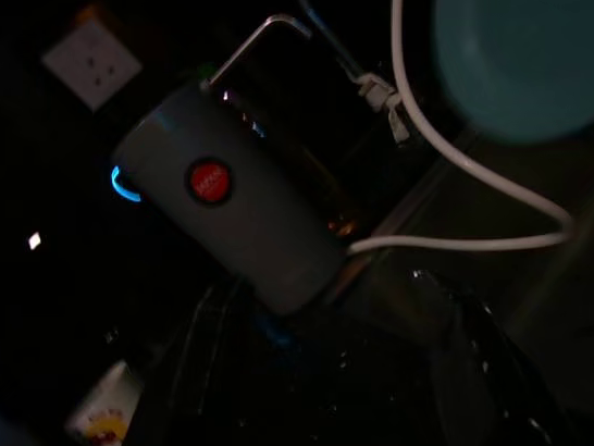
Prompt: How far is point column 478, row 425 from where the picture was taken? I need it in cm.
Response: Depth: 7.5 cm.

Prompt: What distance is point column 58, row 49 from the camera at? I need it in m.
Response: Roughly 0.505 m from the viewpoint.

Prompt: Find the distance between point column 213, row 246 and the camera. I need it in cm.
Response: That's 44.5 cm.

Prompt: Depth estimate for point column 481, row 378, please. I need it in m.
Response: That's 0.076 m.

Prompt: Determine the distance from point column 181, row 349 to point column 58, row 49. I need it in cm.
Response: 54.4 cm

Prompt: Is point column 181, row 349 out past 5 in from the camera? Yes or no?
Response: no

